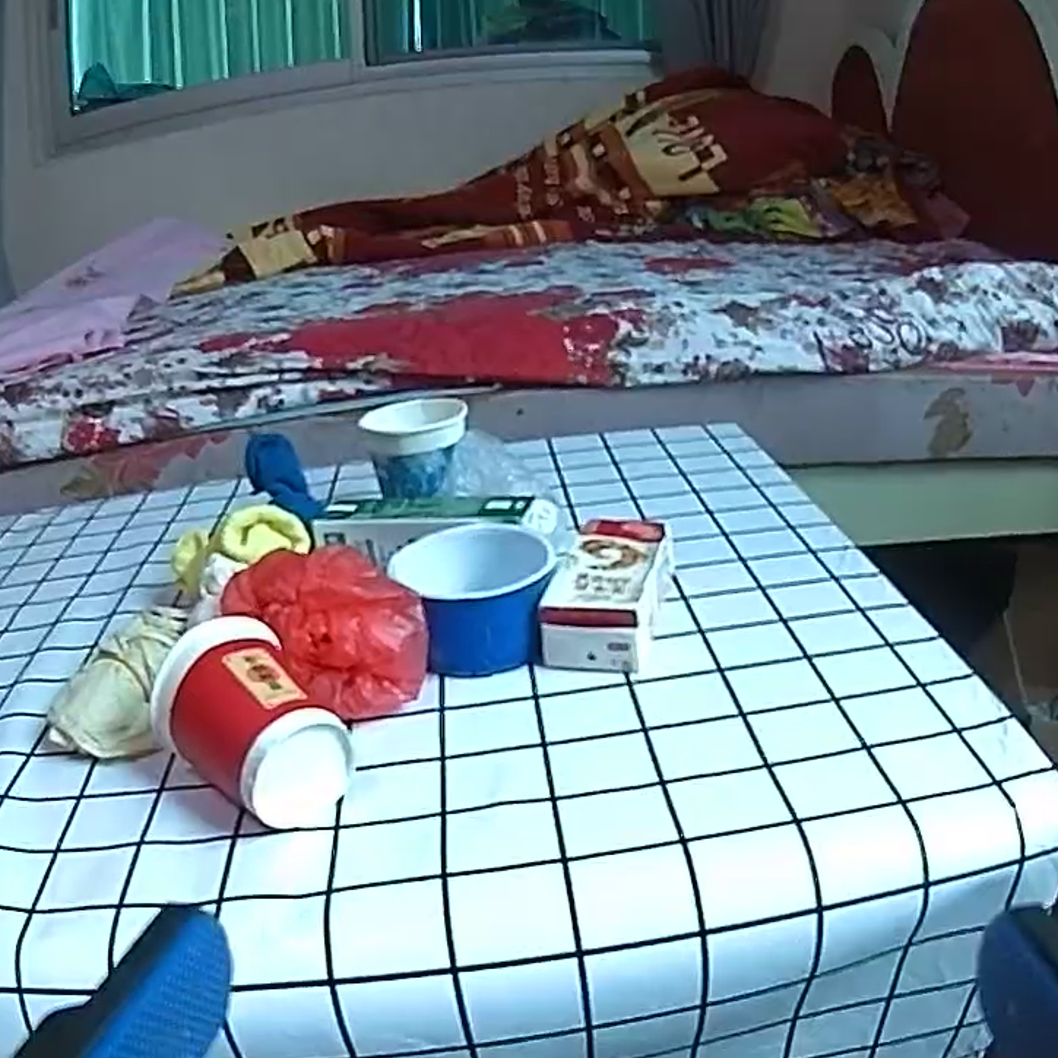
Which half of the photo, right or left, would you crop off to get rid of the red paper cup?
Answer:
left
Suppose the picture is shown in a mirror. Does the red paper cup then appear on the right?
Answer:
yes
